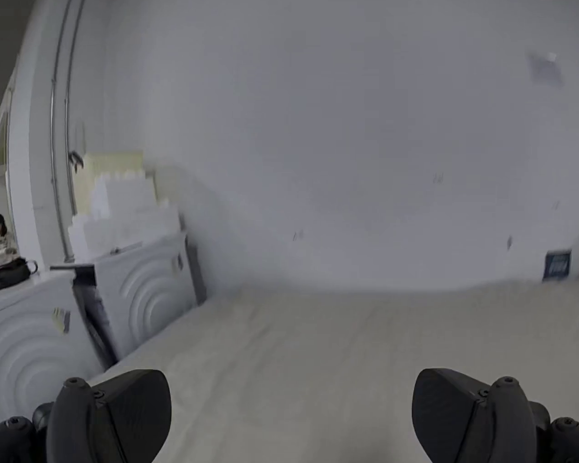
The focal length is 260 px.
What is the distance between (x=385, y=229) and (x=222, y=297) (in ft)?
2.669

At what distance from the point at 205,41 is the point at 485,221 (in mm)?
1665

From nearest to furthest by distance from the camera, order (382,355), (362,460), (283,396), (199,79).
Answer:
(362,460) < (283,396) < (382,355) < (199,79)

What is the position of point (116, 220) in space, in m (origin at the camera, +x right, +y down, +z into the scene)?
(-0.731, -0.059, 0.943)

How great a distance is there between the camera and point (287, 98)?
1.085m

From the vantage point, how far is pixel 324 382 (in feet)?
1.824

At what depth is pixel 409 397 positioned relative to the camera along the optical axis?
1.477 ft

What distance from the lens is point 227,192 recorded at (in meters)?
1.288

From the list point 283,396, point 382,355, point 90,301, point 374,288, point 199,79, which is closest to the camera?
point 283,396

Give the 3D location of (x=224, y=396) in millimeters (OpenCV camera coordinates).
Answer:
(-162, 403, 536)

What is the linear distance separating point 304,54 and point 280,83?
0.179 meters

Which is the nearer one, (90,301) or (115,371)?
(115,371)

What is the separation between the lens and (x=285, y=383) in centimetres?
56.9

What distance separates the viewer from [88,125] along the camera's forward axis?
1440mm

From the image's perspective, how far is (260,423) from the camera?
0.445m

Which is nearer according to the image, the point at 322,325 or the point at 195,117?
the point at 322,325

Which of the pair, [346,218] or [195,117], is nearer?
[346,218]

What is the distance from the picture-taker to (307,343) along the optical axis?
2.430 feet

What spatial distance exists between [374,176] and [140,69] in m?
1.650

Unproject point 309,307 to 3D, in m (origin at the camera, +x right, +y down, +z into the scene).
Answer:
(0.080, 0.302, 0.989)

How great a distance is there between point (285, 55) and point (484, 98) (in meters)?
0.903

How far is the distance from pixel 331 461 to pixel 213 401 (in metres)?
0.321

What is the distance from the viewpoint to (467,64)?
0.778 meters
